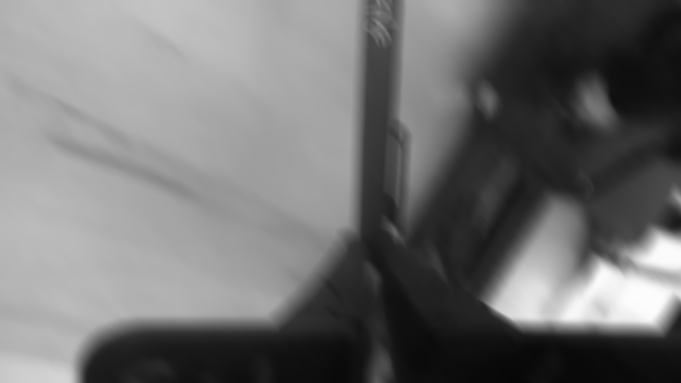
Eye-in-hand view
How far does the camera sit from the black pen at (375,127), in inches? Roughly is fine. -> 4 in
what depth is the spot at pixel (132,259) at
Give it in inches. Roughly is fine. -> 7 in
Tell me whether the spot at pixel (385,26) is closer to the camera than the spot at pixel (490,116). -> Yes
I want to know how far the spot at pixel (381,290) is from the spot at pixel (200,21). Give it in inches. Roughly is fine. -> 6 in
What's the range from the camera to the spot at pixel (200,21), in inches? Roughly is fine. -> 6 in
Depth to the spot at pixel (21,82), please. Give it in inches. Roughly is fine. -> 6 in
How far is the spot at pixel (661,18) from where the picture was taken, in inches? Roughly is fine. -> 6 in
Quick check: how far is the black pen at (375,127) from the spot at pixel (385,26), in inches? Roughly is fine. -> 1 in
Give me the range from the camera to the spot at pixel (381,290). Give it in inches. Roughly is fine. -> 3 in
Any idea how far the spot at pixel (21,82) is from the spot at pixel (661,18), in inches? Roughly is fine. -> 11 in
